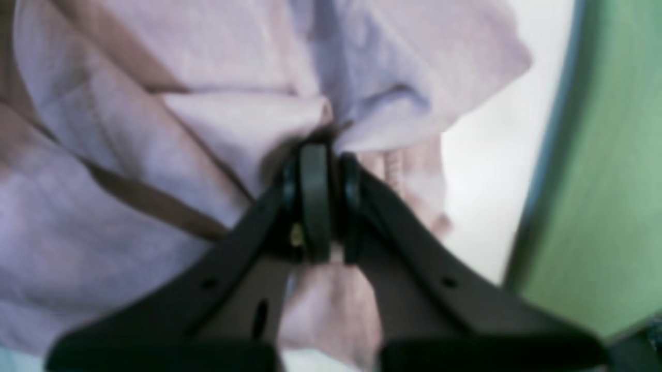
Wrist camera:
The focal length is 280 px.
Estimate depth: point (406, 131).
4.3 in
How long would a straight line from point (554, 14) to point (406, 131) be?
3.3 in
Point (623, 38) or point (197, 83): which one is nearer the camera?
Point (197, 83)
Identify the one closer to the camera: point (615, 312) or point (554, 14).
Point (554, 14)
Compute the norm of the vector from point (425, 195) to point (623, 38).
4.5 in
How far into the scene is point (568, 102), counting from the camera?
5.2 in
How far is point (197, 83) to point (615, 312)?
11.5 in
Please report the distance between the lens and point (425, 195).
5.3 in
